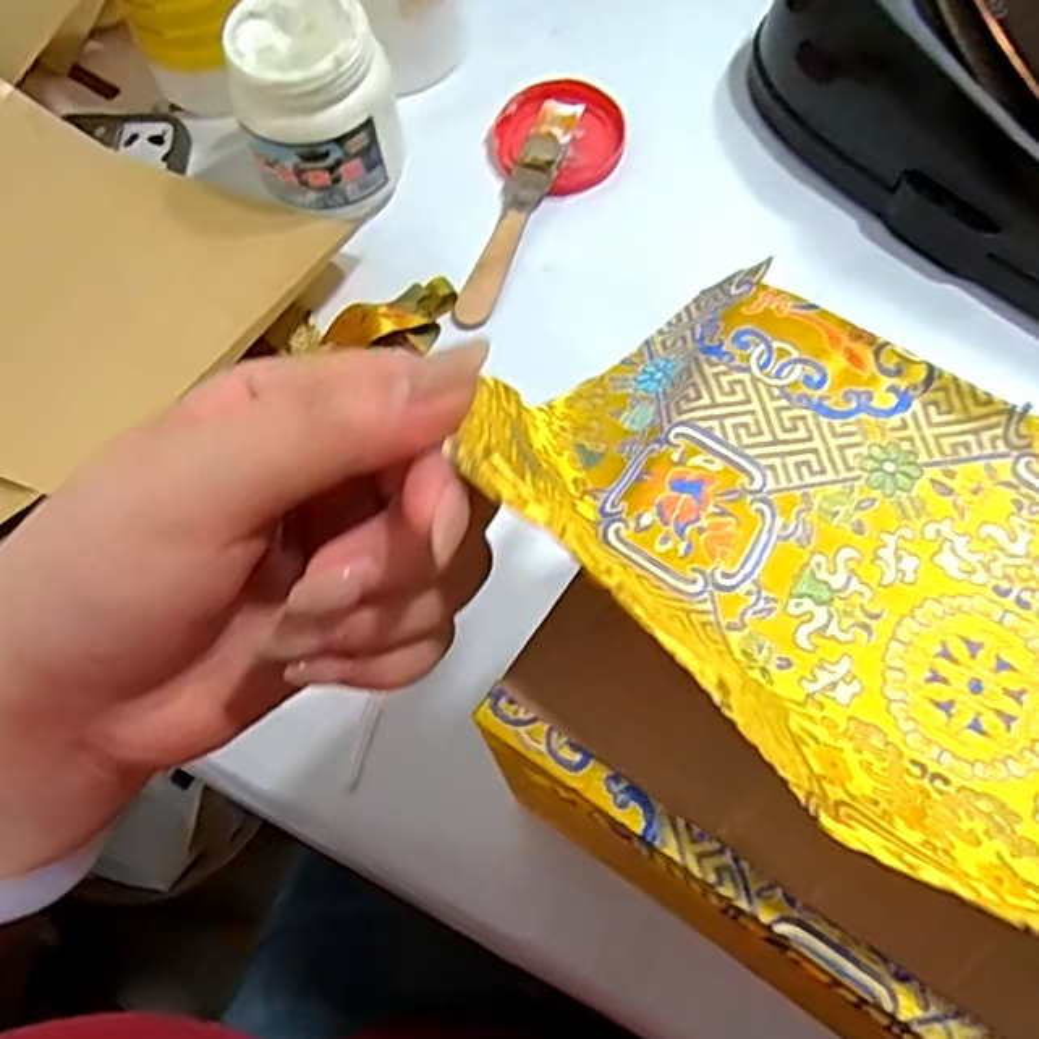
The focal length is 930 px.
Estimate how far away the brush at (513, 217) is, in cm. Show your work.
Opposite edges: (565, 104), (461, 329)
Real span across the view ≈ 12.9 cm
Apparent span = sqrt((565 - 461)^2 + (329 - 104)^2) = 248 px
Distance = focal length * real span / apparent span = 930 * 12.9 / 248 = 48.4 cm
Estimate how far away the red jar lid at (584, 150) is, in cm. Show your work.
Opposite edges: (485, 139), (626, 139)
Real span across the view ≈ 7.6 cm
Apparent span = 626 - 485 = 141 px
Distance = focal length * real span / apparent span = 930 * 7.6 / 141 = 50.1 cm
